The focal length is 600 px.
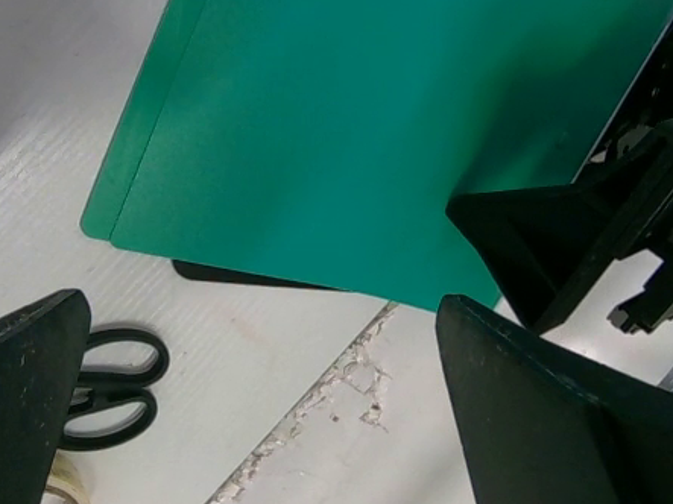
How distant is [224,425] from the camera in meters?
0.297

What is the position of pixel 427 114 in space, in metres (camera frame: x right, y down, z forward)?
(0.040, -0.061, 0.266)

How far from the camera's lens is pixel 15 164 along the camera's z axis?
0.579ft

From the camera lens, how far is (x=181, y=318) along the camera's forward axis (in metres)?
0.247

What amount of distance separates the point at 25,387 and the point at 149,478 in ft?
0.632

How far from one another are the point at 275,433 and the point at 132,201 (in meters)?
0.172

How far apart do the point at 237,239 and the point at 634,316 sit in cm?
16.9

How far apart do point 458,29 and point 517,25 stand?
0.033 metres

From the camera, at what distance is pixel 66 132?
0.181 m

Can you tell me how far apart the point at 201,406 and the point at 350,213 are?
0.115 metres

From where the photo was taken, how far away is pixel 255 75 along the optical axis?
21.0 centimetres

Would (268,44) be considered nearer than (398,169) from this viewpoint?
Yes

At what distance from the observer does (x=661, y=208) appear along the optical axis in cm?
21.4

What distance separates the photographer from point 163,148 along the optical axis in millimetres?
203

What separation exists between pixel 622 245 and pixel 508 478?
0.140 metres

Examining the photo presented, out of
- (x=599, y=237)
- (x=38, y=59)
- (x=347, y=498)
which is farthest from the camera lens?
(x=347, y=498)

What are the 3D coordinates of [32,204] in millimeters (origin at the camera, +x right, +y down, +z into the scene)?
(-100, -16, 186)

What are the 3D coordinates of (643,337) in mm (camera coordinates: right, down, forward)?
(301, 84, 612)

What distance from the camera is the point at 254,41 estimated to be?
0.668 feet

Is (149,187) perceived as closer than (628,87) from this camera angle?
Yes

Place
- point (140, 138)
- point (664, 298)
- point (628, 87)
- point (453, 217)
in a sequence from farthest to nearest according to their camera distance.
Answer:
point (628, 87), point (453, 217), point (664, 298), point (140, 138)

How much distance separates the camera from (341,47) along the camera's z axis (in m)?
0.226

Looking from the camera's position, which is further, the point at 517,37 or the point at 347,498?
the point at 347,498
